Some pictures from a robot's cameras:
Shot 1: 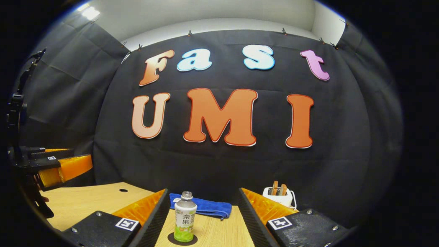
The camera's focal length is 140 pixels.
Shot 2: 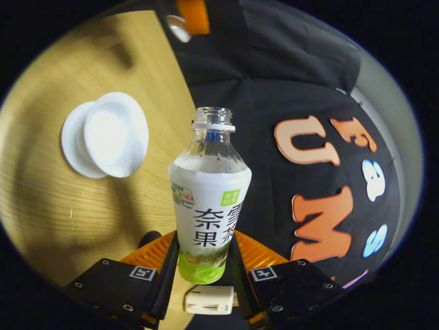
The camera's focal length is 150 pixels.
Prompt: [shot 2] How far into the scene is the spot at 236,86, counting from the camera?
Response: ~63.2 centimetres

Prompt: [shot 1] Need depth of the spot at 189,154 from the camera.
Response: ~61.2 centimetres

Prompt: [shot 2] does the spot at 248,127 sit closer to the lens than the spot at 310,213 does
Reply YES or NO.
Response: NO

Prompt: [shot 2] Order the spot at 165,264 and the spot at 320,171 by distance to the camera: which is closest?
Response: The spot at 165,264

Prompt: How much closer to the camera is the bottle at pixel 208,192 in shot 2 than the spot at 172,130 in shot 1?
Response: 58.2 centimetres

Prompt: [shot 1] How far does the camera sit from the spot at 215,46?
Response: ~80.9 centimetres

